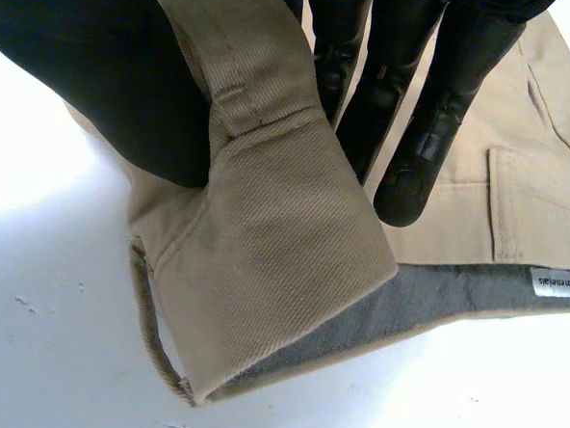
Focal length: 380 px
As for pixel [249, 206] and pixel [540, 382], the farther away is pixel [540, 382].
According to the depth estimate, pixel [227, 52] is 0.083 meters from the camera.
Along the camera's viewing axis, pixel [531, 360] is 0.209 meters out.
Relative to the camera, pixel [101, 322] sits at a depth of 0.125 meters.
